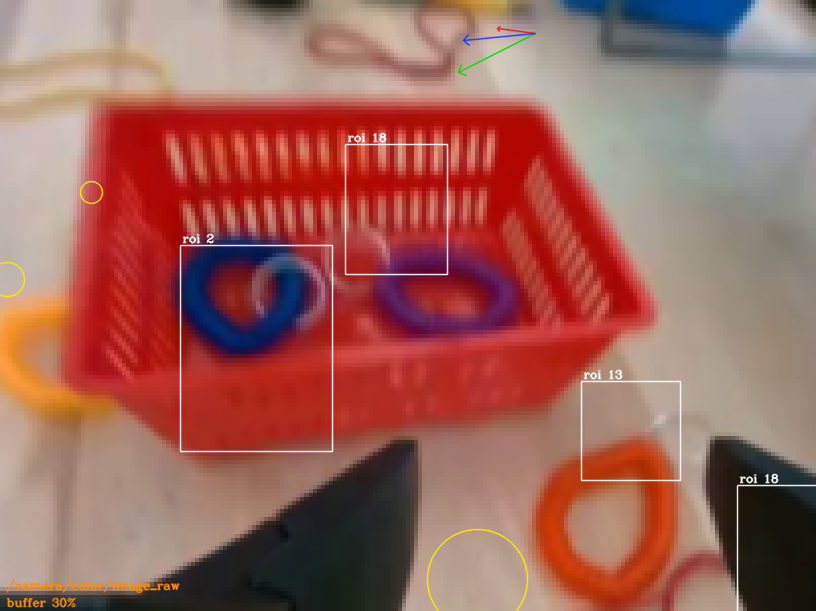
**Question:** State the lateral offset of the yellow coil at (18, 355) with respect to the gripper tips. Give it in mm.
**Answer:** left: 166

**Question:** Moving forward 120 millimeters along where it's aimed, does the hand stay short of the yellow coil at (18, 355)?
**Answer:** no

